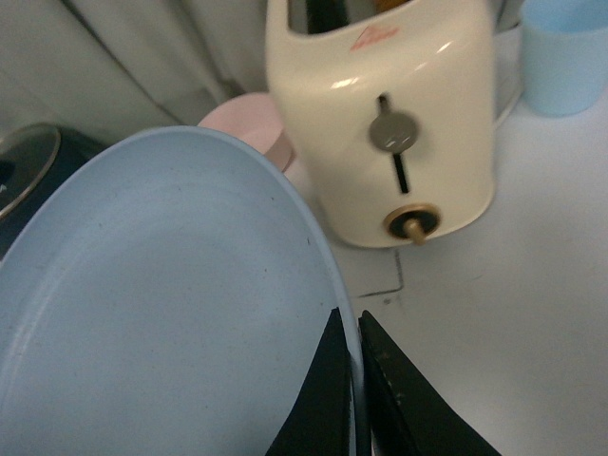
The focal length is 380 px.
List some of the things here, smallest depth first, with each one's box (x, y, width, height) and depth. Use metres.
- cream toaster: [266, 0, 229, 247], 0.185 m
- gray curtain: [0, 0, 266, 142], 0.401 m
- dark pot with lid: [0, 124, 105, 135], 0.412 m
- pink bowl: [199, 92, 95, 79], 0.431 m

